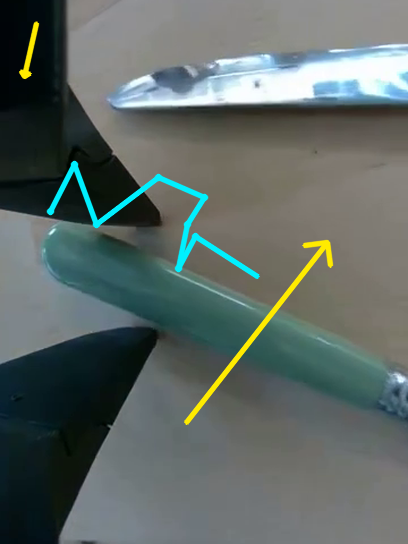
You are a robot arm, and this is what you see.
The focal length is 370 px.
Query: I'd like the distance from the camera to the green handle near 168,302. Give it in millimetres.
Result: 102 mm
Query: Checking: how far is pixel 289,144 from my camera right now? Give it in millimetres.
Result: 94 mm
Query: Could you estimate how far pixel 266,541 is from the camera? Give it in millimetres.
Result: 105 mm
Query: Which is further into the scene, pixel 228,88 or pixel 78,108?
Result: pixel 228,88
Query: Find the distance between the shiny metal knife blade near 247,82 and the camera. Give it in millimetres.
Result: 94 mm
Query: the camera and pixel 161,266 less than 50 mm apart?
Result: no
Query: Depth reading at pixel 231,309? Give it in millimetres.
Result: 97 mm
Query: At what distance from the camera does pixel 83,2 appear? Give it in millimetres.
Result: 116 mm
